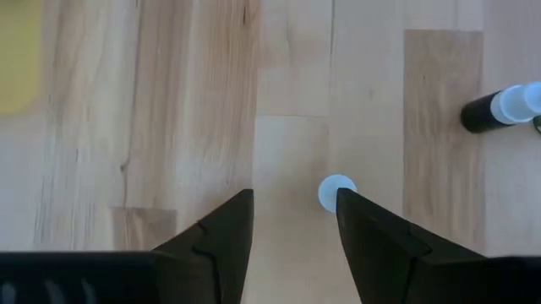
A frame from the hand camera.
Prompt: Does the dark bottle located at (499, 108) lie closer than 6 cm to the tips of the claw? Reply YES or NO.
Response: NO

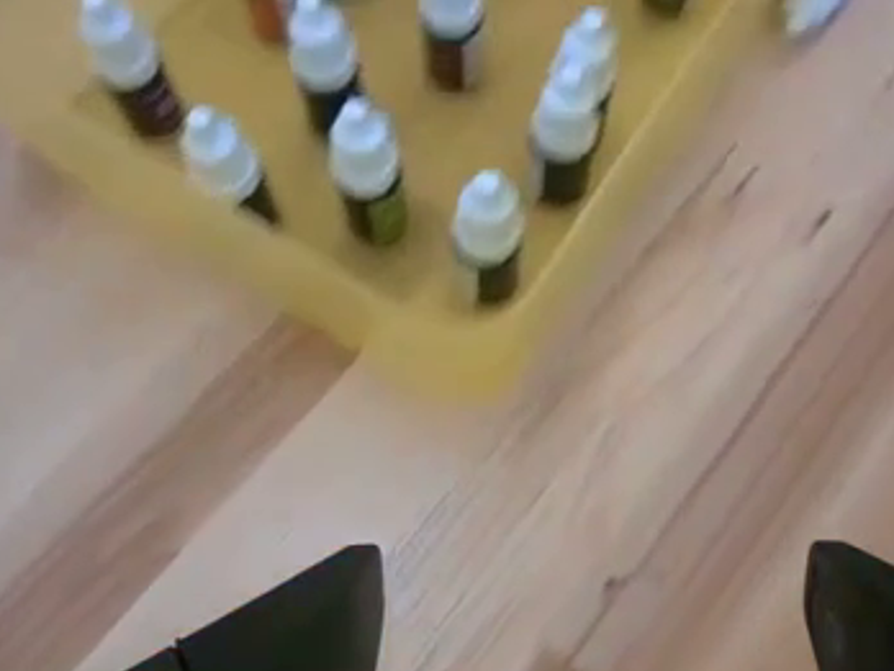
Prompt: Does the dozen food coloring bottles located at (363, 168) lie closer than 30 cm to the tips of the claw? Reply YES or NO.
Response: YES

